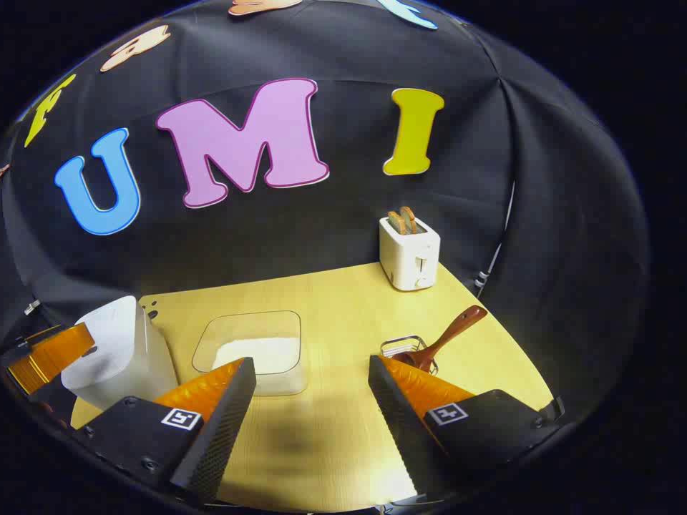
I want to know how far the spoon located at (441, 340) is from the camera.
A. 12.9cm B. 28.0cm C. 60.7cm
B. 28.0cm
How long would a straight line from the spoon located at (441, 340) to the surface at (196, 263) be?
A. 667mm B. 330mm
A. 667mm
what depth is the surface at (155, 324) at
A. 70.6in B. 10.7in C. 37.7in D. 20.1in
D. 20.1in
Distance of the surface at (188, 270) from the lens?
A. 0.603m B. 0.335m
A. 0.603m
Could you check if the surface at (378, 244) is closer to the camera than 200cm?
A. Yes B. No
A. Yes
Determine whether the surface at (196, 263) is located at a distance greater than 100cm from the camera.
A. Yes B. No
B. No
